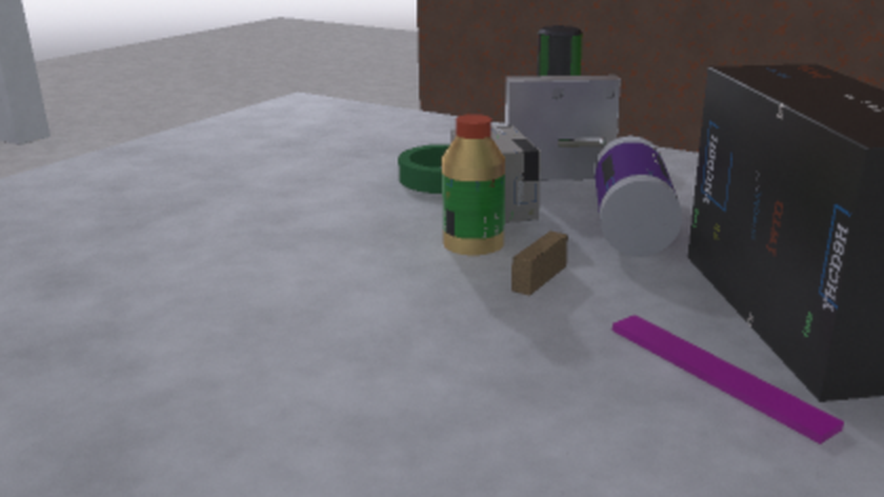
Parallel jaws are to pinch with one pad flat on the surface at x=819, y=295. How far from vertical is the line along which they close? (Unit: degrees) 90
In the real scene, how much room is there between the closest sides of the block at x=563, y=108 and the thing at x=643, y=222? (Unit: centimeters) 1.5
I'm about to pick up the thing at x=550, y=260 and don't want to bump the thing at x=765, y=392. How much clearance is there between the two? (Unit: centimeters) 7.8
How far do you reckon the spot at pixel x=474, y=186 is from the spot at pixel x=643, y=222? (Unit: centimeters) 14.6
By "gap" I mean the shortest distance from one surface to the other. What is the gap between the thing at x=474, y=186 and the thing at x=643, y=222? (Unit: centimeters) 8.2
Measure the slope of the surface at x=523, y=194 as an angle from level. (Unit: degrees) 90
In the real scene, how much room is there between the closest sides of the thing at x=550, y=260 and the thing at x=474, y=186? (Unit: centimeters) 5.0
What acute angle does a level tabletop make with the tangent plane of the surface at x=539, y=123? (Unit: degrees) 90
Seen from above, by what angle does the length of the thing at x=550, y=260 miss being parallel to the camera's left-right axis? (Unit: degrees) 56
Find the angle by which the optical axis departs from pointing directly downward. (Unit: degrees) 67
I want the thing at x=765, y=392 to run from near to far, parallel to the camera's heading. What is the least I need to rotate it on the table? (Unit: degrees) 34
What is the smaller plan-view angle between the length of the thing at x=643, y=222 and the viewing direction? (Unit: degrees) 7
